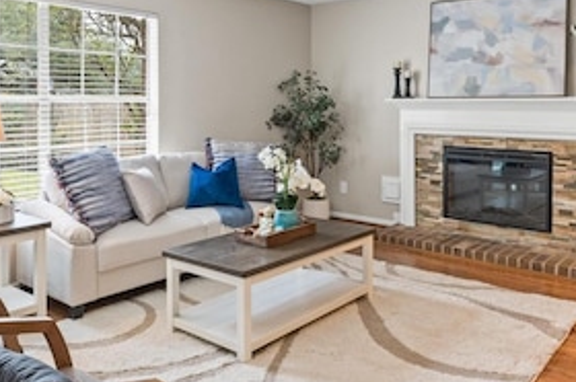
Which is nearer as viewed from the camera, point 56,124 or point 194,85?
point 56,124

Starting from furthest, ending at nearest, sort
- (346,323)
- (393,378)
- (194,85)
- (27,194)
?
1. (194,85)
2. (27,194)
3. (346,323)
4. (393,378)

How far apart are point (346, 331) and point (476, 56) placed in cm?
302

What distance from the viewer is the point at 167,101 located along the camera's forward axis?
5.05 metres

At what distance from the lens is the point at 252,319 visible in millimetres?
3232

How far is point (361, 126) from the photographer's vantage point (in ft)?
20.1

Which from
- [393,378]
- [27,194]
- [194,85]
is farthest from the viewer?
[194,85]

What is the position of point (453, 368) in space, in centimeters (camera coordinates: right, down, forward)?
(82, 85, 288)

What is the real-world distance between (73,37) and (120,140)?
943 millimetres

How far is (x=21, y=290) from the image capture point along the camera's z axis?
387 centimetres

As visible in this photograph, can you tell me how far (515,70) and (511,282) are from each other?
188cm

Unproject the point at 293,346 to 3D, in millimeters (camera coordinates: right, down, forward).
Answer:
(40, 793, 3144)

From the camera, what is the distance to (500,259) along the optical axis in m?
4.52

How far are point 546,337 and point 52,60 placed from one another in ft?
12.8

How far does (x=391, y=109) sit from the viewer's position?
5.85 meters

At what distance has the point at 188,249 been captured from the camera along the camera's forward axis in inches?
132

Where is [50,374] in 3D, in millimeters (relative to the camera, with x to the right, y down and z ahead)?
(-594, 447, 1544)

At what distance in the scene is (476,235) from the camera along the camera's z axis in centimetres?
524

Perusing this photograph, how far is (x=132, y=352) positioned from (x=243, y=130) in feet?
10.1

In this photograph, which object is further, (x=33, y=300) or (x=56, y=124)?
(x=56, y=124)

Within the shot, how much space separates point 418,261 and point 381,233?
765mm

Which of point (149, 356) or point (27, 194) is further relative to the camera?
point (27, 194)

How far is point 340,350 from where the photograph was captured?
122 inches
